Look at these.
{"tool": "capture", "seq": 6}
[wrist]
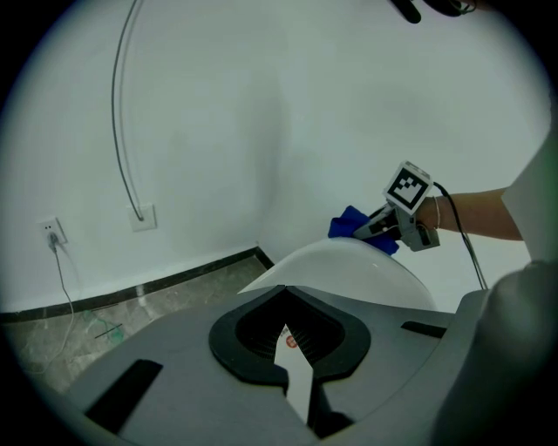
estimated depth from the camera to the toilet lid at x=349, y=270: 7.7 inches
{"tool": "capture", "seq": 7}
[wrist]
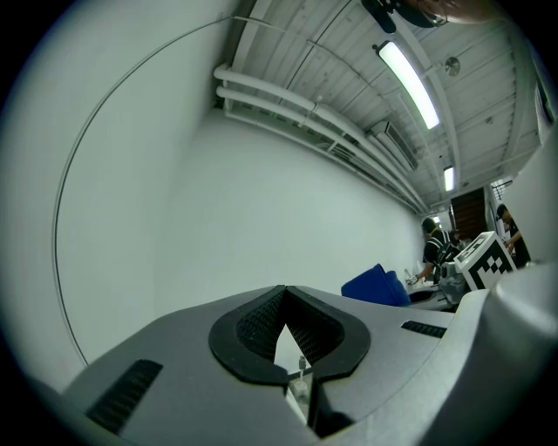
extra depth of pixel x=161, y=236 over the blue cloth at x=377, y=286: 21.3 inches
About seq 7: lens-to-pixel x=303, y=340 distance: 2.9 inches
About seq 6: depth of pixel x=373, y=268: 6.8 inches
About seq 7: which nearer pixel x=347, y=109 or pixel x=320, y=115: pixel x=320, y=115
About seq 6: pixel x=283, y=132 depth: 19.4 inches
